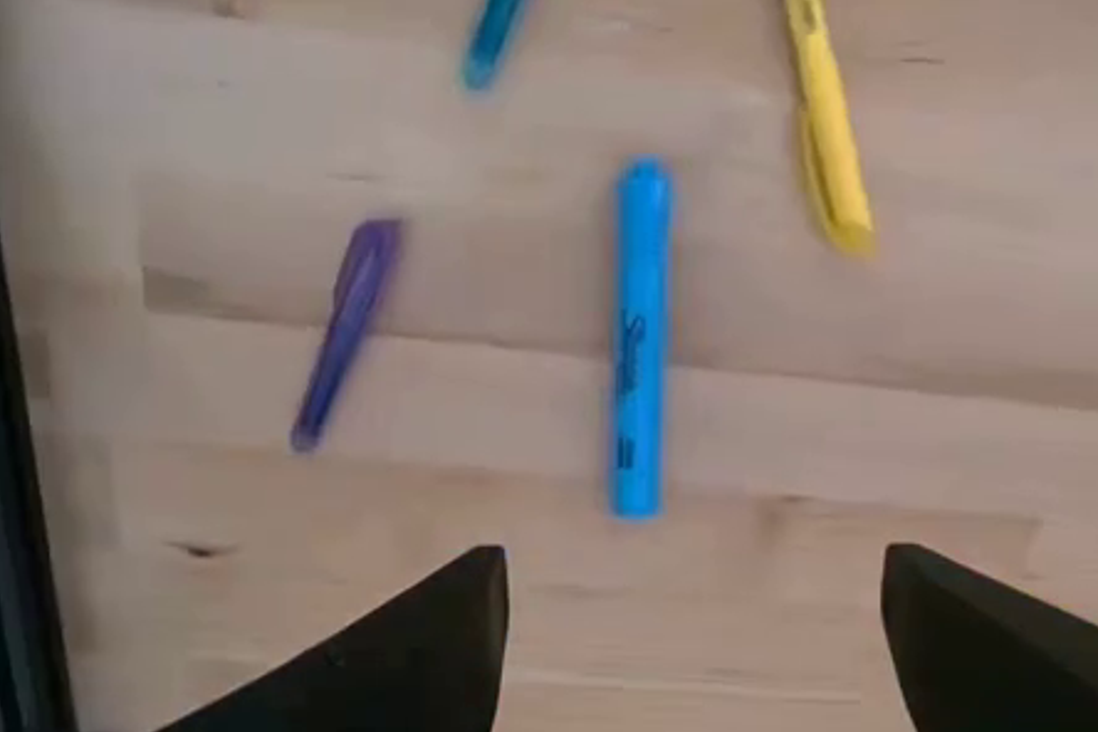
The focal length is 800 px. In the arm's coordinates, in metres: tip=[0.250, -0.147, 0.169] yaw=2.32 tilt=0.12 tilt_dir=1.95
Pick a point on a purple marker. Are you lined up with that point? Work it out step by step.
Purple marker: at (344, 335)
Spot straight below the gripper: (601, 304)
Gap right in the image ≈ -0.086 m
Gap up in the image ≈ -0.007 m
Image right, in the arm's axes = (cos(yaw), sin(yaw)) = (cos(2.32), sin(2.32)) = (-0.681, 0.732)
Image up, in the arm's axes = (-sin(yaw), cos(yaw)) = (-0.732, -0.681)
Move = gap right × image right + gap up × image up = -0.086 × (-0.681, 0.732) + (-0.007) × (-0.732, -0.681) = (0.064, -0.058) m
Target = tip + move = (0.250, -0.147) + (0.064, -0.058) = (0.314, -0.205) m
Distance to move = √(0.064² + (-0.058)²) = 0.086 m
Lined up (within 0.02 m)? 0.086 ≥ 0.02, so no
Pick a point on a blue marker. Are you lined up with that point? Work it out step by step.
Blue marker: at (641, 337)
Spot straight below the gripper: (601, 304)
Gap right in the image ≈ 0.012 m
Gap up in the image ≈ -0.009 m
Image right, in the arm's axes = (cos(yaw), sin(yaw)) = (cos(2.32), sin(2.32)) = (-0.681, 0.732)
Image up, in the arm's axes = (-sin(yaw), cos(yaw)) = (-0.732, -0.681)
Move = gap right × image right + gap up × image up = 0.012 × (-0.681, 0.732) + (-0.009) × (-0.732, -0.681) = (-0.002, 0.015) m
Target = tip + move = (0.250, -0.147) + (-0.002, 0.015) = (0.248, -0.132) m
Distance to move = √((-0.002)² + 0.015²) = 0.015 m
Lined up (within 0.02 m)? 0.015 < 0.02, so yes
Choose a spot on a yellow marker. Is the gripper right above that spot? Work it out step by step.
Yellow marker: at (822, 119)
Spot straight below the gripper: (601, 304)
Gap right in the image ≈ 0.069 m
Gap up in the image ≈ 0.058 m
Image right, in the arm's axes = (cos(yaw), sin(yaw)) = (cos(2.32), sin(2.32)) = (-0.681, 0.732)
Image up, in the arm's axes = (-sin(yaw), cos(yaw)) = (-0.732, -0.681)
Move = gap right × image right + gap up × image up = 0.069 × (-0.681, 0.732) + 0.058 × (-0.732, -0.681) = (-0.089, 0.011) m
Target = tip + move = (0.250, -0.147) + (-0.089, 0.011) = (0.161, -0.136) m
Distance to move = √((-0.089)² + 0.011²) = 0.090 m
Lined up (within 0.02 m)? 0.090 ≥ 0.02, so no
